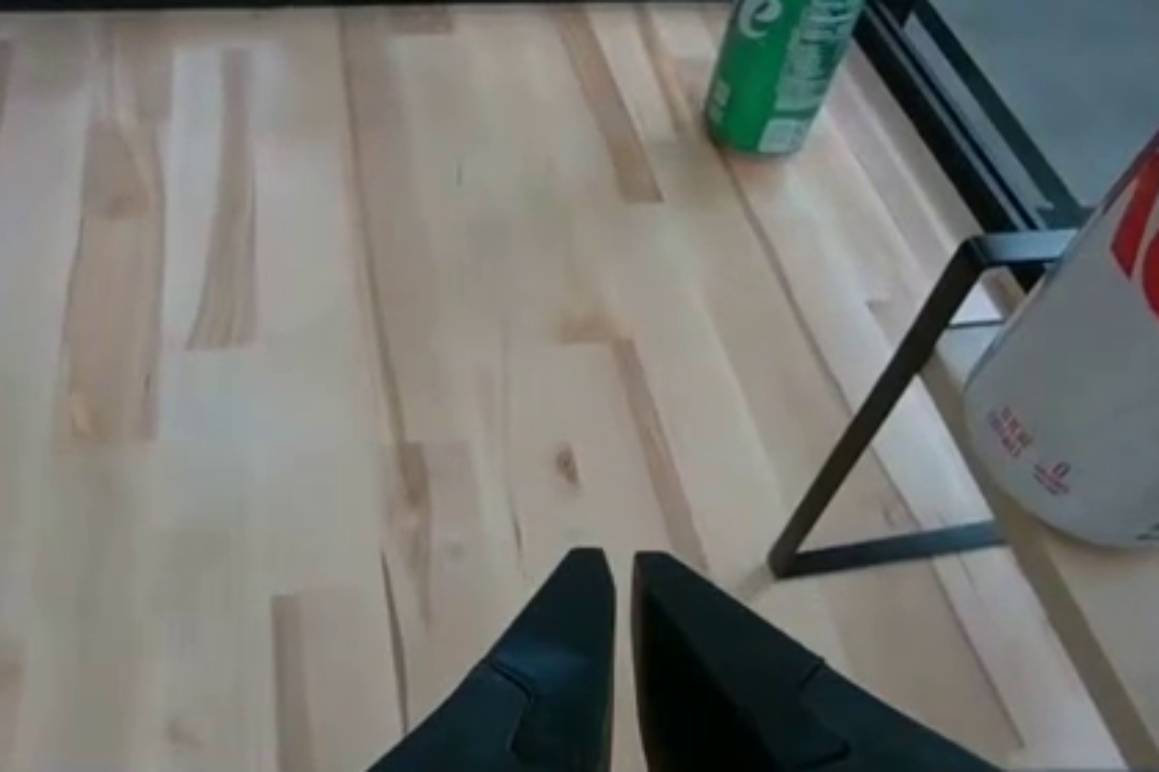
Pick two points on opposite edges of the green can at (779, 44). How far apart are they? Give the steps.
Actual span ~ 6.2 cm
Endpoints: (728, 27), (838, 64)
Apparent span = sqrt((838 - 728)**2 + (64 - 27)**2) = 116 px
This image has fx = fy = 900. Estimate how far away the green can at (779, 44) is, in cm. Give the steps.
Depth = focal length * actual span / apparent span = 900 * 6.2 / 116 = 48.1 cm
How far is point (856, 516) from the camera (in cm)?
39.8
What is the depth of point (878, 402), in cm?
28.3
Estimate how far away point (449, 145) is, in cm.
51.3
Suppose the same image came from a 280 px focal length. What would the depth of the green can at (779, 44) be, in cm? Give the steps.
Depth = focal length * actual span / apparent span = 280 * 6.2 / 116 = 15.0 cm
